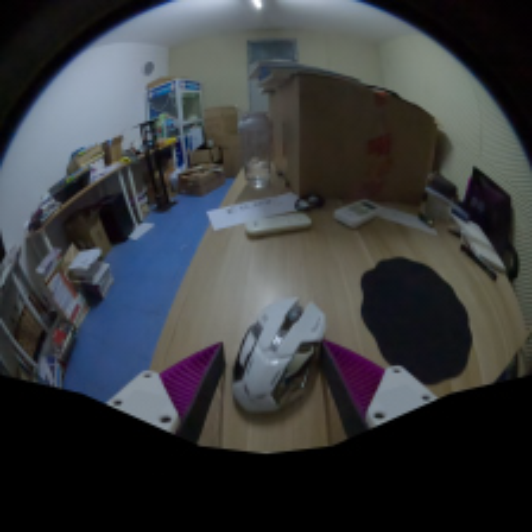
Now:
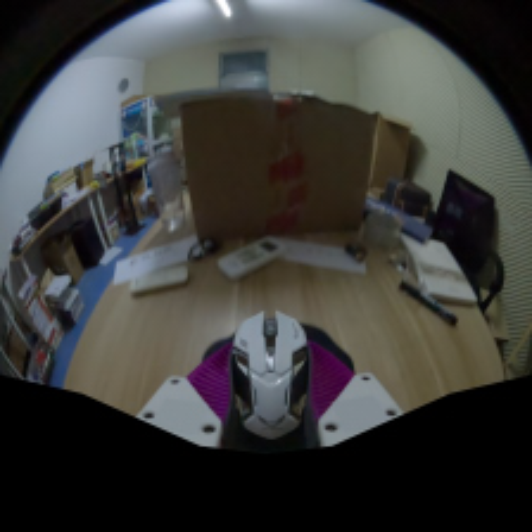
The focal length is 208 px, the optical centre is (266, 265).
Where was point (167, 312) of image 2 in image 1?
[303, 250]
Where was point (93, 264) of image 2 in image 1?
[122, 240]
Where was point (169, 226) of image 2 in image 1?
[255, 185]
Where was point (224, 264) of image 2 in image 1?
[341, 214]
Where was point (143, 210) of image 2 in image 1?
[174, 188]
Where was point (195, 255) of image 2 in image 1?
[303, 207]
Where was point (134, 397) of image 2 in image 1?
hidden
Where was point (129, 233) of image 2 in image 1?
[160, 210]
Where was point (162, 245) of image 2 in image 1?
[258, 199]
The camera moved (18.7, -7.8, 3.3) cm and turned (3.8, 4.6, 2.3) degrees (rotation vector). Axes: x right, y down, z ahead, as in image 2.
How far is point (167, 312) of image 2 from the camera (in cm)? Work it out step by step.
Same point in image 1: (303, 250)
Lens distortion: too large to triangulate
Estimated depth ≈ 29.7 cm
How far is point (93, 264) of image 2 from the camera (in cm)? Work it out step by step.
Same point in image 1: (122, 240)
Lens distortion: too large to triangulate
Estimated depth ≈ 158.2 cm
